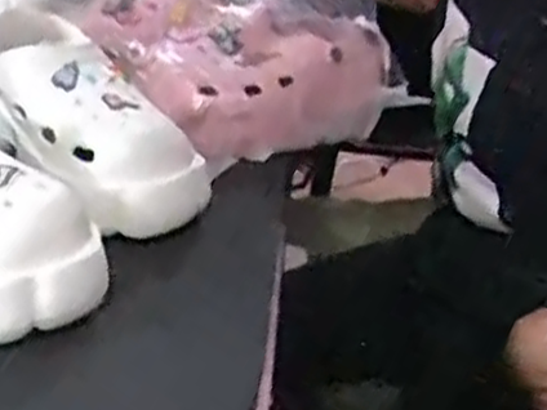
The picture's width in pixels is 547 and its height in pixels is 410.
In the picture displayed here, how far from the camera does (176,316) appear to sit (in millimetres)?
674

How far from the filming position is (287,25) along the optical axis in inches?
34.46

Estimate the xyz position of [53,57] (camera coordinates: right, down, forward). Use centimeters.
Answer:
(-16.6, -11.1, 70.1)

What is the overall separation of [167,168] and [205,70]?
0.616ft

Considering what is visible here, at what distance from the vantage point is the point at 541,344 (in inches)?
29.71

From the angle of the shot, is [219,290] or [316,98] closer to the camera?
[219,290]

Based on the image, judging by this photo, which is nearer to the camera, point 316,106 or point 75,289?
point 75,289

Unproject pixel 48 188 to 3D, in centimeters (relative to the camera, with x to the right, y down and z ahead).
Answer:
(-13.1, -0.9, 54.5)

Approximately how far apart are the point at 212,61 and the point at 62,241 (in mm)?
331

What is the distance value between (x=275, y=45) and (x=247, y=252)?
0.207 metres

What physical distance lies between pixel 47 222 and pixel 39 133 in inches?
5.86

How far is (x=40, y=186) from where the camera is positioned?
0.543 meters

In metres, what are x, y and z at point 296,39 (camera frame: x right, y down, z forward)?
(0.021, -0.151, 0.860)

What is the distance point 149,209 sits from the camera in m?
0.642

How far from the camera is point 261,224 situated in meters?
0.772

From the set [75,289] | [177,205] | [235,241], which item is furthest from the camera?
[235,241]

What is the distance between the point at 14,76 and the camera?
0.685 meters

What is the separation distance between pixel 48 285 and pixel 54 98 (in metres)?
0.197

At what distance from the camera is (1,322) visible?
19.62 inches

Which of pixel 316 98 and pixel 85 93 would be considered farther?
pixel 316 98

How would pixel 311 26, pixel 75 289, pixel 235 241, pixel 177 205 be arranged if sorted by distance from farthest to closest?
pixel 311 26 > pixel 235 241 > pixel 177 205 > pixel 75 289

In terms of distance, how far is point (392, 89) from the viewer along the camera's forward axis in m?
0.944

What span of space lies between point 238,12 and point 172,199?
0.875 ft
